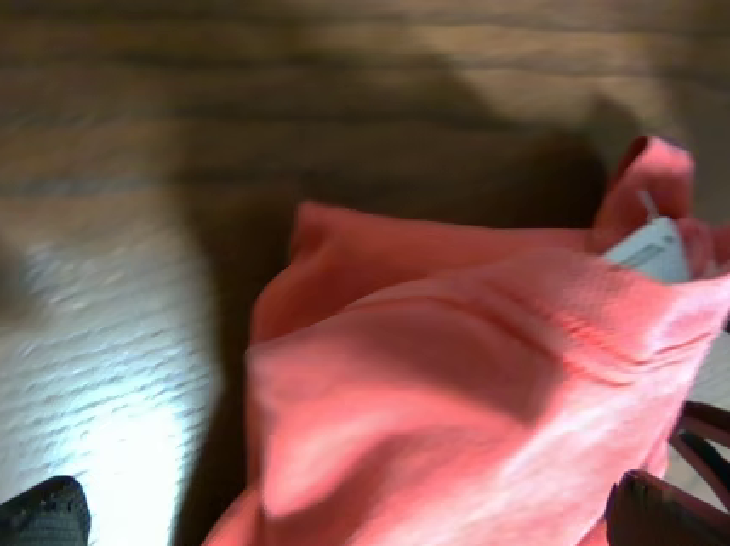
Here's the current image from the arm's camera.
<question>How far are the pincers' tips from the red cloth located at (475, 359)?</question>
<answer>About 1.9 inches.</answer>
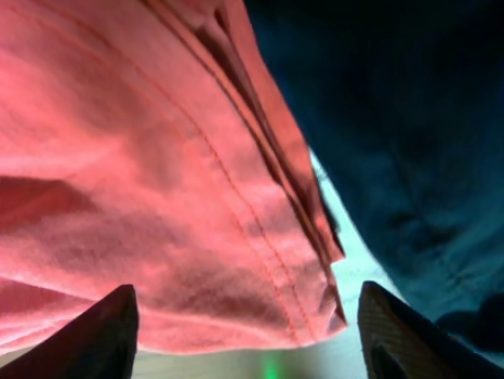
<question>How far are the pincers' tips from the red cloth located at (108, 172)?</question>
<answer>About 2.3 inches.</answer>
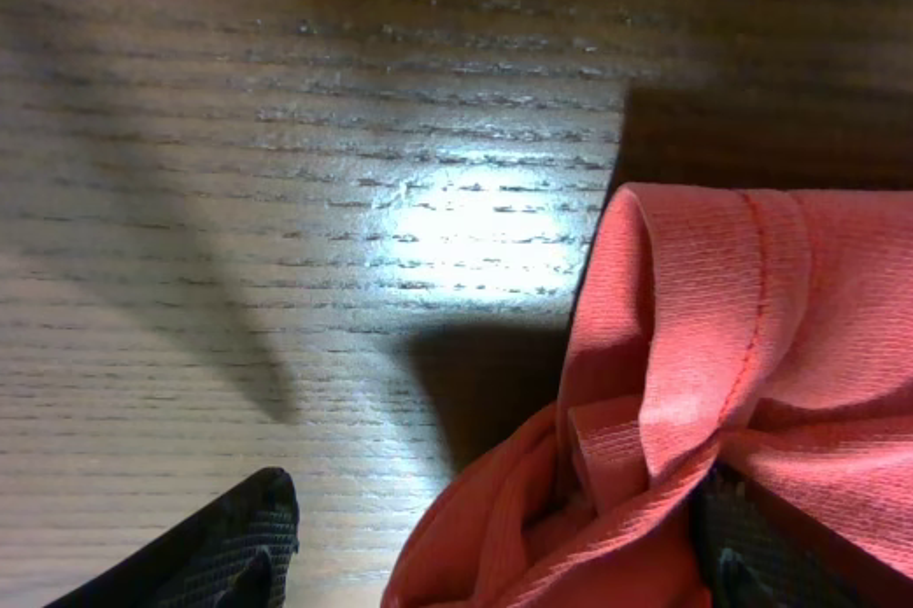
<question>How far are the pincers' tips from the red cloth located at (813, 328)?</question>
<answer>About 2.2 inches.</answer>
